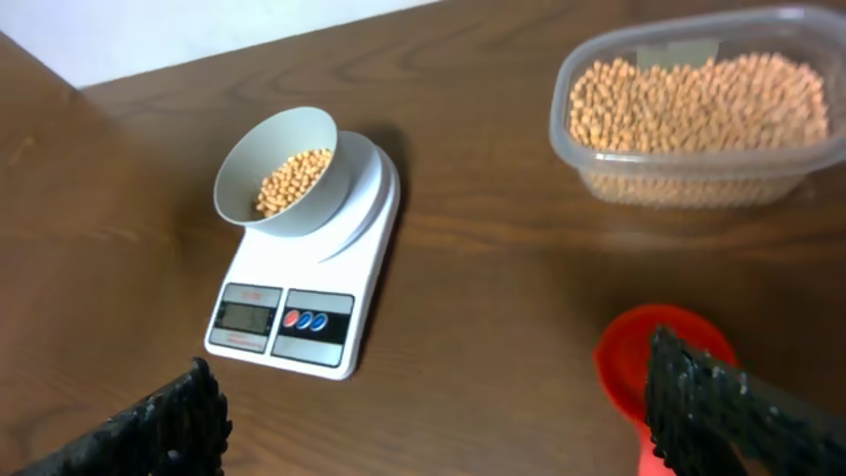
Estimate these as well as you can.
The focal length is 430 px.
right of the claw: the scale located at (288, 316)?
no

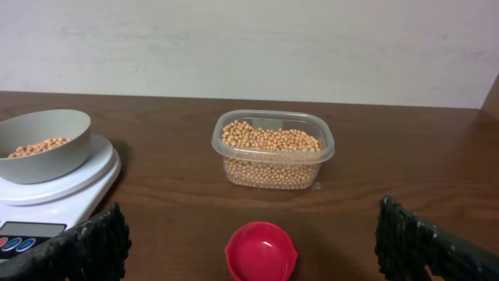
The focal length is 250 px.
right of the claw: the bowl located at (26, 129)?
no

